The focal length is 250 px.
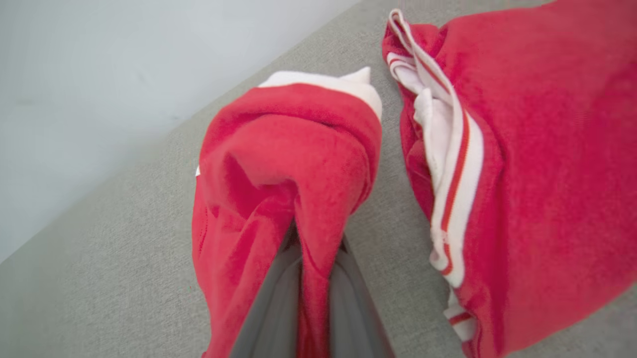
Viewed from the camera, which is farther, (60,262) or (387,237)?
(60,262)

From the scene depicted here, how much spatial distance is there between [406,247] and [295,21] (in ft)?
1.224

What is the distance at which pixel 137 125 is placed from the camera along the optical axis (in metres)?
0.465

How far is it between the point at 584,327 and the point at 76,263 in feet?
1.484

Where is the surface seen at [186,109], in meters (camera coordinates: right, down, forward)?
(-0.244, -0.130, 0.460)

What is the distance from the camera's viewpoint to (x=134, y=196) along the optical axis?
0.953 ft

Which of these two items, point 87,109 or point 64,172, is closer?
point 87,109

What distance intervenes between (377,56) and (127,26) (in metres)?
0.347

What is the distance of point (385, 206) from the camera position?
0.166m

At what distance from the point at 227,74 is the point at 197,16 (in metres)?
0.099

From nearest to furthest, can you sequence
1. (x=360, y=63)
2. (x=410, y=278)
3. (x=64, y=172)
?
(x=410, y=278) → (x=360, y=63) → (x=64, y=172)

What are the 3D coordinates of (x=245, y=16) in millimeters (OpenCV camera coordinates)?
(-105, -236, 355)

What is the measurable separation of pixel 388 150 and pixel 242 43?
329 millimetres

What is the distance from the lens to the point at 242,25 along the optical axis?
365 millimetres

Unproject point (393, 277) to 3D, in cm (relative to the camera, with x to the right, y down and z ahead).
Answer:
(4.6, 6.0, 14.8)

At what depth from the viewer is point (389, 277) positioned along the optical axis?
149mm

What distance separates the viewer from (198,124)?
11.64 inches

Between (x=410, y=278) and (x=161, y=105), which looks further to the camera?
(x=161, y=105)

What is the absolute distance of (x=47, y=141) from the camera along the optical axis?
17.44 inches

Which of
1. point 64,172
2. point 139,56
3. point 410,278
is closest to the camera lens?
point 410,278

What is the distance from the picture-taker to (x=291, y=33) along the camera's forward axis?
39.0cm

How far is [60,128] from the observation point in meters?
0.427

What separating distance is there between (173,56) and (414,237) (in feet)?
1.404
